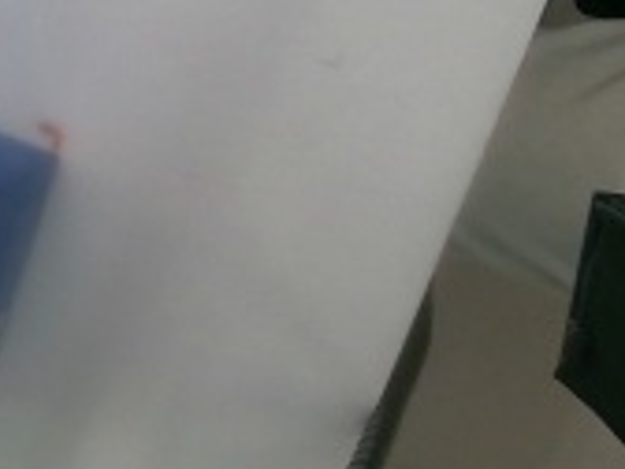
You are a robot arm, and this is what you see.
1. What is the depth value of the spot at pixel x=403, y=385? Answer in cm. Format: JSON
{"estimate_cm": 32}
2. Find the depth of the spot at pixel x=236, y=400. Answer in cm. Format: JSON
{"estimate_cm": 31}
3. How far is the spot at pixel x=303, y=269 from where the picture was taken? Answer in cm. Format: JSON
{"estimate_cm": 30}
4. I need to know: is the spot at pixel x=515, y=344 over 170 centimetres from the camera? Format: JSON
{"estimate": false}
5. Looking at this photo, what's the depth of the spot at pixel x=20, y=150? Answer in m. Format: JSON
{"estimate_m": 0.26}
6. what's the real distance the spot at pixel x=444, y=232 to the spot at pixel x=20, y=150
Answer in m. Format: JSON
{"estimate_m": 0.15}
